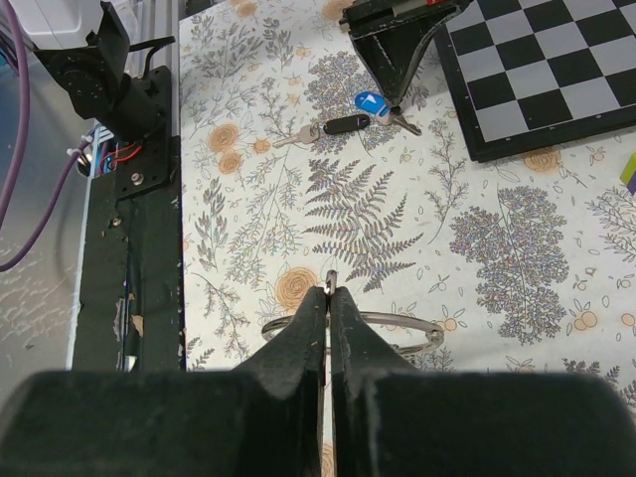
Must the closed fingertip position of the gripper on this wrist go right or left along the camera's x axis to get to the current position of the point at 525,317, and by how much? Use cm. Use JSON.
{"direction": "right", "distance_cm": 14.9}

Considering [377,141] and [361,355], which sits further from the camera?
[377,141]

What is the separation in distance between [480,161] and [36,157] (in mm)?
576

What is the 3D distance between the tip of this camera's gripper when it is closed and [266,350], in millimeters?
60

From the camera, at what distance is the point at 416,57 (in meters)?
0.371

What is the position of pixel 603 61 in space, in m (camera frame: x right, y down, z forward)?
(0.245, -0.152, 0.359)

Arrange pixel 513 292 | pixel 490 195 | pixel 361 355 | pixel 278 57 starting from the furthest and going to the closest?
pixel 278 57, pixel 490 195, pixel 513 292, pixel 361 355

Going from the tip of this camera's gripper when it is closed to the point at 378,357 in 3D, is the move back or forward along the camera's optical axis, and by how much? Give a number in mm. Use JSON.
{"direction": "back", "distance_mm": 64}

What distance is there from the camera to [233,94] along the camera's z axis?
52.5 cm

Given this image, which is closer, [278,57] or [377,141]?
[377,141]

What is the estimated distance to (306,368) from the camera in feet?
0.259

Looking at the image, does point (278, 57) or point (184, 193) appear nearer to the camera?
point (184, 193)

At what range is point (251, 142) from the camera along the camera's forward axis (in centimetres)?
47.8

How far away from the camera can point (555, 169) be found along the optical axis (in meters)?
0.353

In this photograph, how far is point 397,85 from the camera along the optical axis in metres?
0.402

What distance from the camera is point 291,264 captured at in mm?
395

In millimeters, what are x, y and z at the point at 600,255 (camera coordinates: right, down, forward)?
(211, 13, 312)

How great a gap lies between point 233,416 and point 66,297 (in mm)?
507

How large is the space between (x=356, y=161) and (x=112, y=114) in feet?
0.906

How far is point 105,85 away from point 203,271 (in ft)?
0.699

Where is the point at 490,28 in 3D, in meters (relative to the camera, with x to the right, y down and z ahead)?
(0.168, -0.205, 0.413)

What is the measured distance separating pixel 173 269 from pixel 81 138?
271 mm

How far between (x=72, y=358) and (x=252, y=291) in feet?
0.646

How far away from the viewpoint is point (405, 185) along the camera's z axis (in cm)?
39.2

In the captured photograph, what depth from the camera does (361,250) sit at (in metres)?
0.379

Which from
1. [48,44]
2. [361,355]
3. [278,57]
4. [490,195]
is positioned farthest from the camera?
[278,57]

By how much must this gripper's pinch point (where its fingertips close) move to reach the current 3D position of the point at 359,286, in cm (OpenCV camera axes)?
(3.1, 2.1, 21.5)
